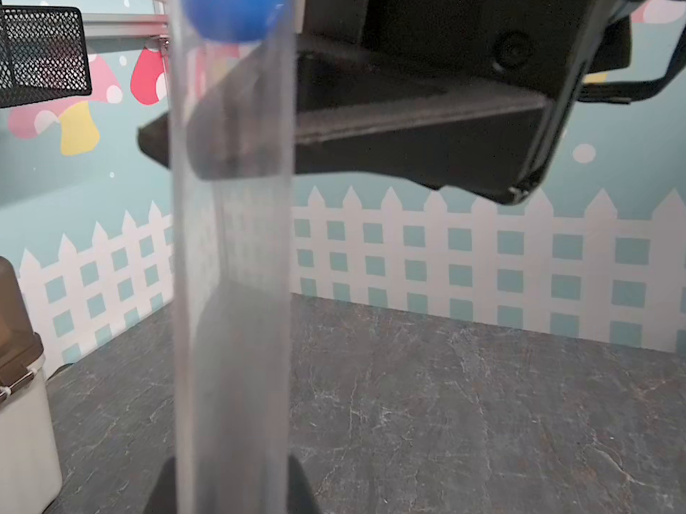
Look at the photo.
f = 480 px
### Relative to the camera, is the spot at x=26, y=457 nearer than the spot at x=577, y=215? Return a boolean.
true

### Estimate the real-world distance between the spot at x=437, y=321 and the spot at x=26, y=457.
about 51.5 cm

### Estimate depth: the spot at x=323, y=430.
about 50.1 cm

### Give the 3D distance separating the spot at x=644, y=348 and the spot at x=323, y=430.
about 37.2 cm

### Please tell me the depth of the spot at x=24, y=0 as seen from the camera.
about 52.6 cm

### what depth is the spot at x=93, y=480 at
about 42.7 cm

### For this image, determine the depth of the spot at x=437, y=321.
about 70.2 cm

